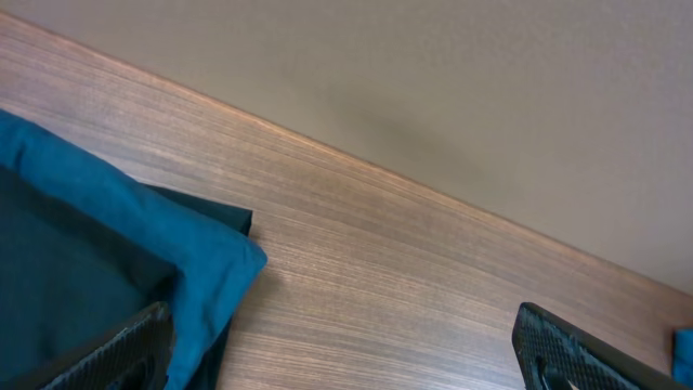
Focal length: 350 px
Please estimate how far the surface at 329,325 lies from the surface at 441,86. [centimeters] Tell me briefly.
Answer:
Measured point to point, the surface at 329,325 and the surface at 441,86 are 26.8 centimeters apart.
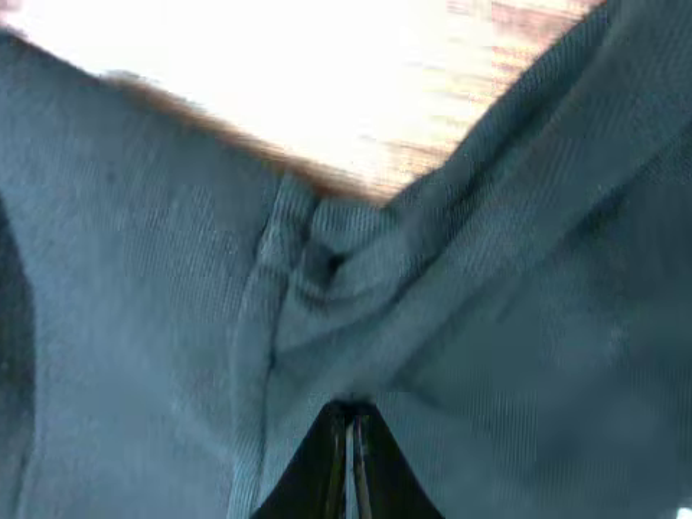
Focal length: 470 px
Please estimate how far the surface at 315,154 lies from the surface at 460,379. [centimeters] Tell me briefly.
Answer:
Measured point to point, the surface at 315,154 and the surface at 460,379 are 7.1 centimeters apart.
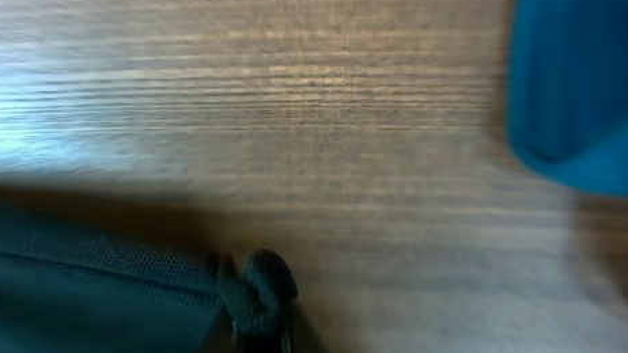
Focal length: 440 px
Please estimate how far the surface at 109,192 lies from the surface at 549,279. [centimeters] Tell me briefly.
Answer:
Measured point to point, the surface at 109,192 and the surface at 549,279 are 14.3 centimeters apart.
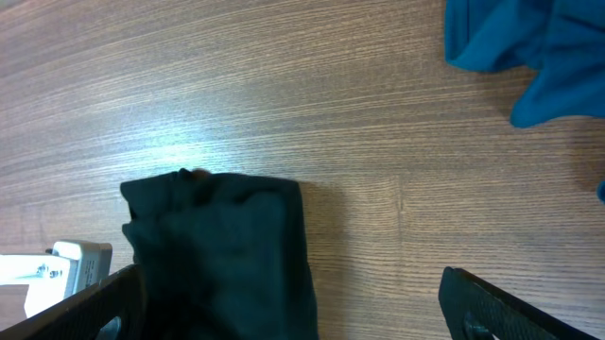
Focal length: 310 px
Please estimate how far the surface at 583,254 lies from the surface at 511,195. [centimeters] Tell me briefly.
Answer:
Measured point to point, the surface at 583,254 and the surface at 511,195 are 6.0 centimeters apart.
